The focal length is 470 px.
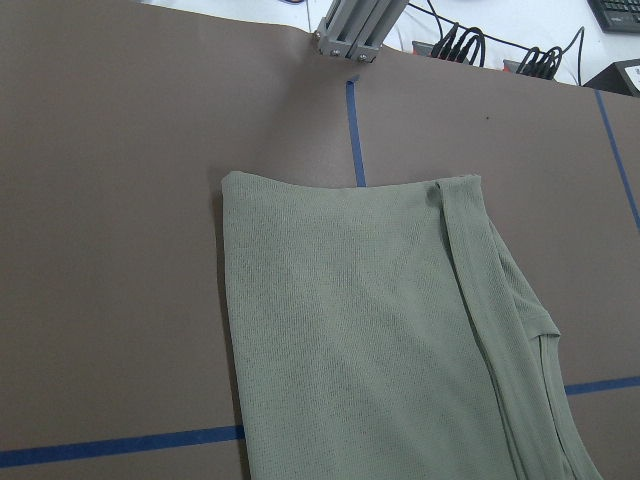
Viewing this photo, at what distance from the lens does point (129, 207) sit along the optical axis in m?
0.39

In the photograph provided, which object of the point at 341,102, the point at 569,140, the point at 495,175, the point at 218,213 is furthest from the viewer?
the point at 569,140

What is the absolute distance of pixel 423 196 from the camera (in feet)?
1.63

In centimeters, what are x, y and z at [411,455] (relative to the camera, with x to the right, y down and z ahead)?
(7.7, 18.0, 39.3)

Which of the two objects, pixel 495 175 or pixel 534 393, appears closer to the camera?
pixel 534 393

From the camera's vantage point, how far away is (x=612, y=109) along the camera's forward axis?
0.67 metres

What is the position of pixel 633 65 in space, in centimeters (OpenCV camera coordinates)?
(54.2, -30.7, 80.0)

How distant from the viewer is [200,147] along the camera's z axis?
42.7cm

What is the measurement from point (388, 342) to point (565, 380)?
0.674 ft

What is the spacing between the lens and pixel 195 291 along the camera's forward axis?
38.1 centimetres

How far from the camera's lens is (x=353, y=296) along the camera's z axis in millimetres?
427

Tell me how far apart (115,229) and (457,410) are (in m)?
0.34

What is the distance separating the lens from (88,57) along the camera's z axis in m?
0.42

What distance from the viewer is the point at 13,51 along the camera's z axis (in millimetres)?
396

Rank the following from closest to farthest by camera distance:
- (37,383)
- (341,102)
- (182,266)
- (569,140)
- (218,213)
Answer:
1. (37,383)
2. (182,266)
3. (218,213)
4. (341,102)
5. (569,140)

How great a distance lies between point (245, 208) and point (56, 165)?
0.16m

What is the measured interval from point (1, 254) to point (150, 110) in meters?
0.17

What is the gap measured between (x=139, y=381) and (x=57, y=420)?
0.06 metres

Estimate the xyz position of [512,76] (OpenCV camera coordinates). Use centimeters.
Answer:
(25.5, -22.1, 61.7)

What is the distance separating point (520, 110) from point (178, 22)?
1.395 ft

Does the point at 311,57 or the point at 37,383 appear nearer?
the point at 37,383

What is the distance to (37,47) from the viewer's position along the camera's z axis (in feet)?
1.33
